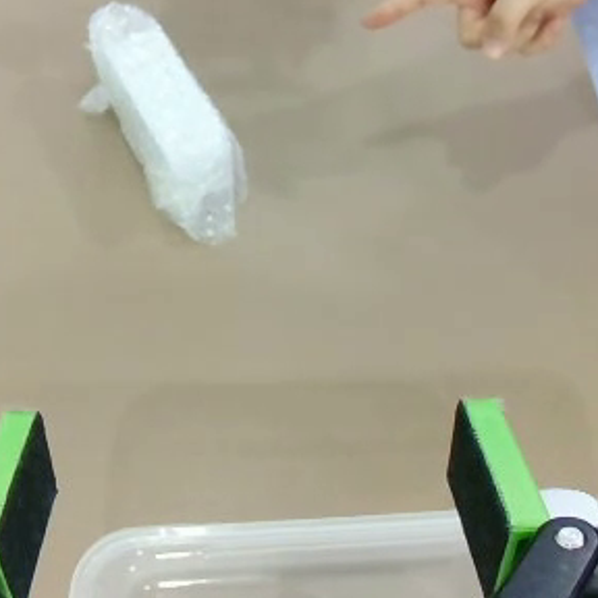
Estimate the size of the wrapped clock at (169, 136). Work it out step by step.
Physical size: about 20.1 cm
Edges: (89, 19), (234, 232)
Size in the image = sqrt((234 - 89)^2 + (232 - 19)^2) = 258 px
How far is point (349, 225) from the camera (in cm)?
58.2
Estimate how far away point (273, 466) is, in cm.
49.2
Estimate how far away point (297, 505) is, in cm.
47.9
